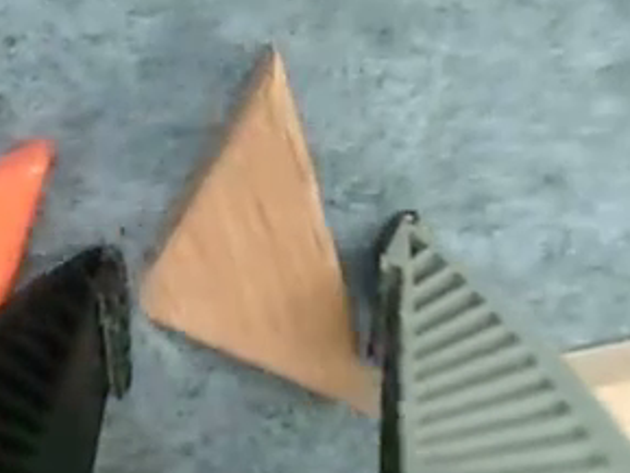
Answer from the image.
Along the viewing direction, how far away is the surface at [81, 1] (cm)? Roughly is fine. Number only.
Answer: 11
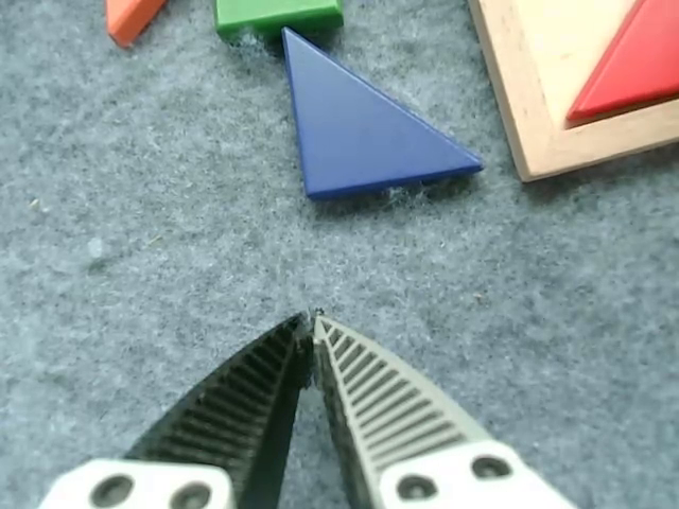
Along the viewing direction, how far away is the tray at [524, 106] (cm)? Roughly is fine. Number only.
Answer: 12
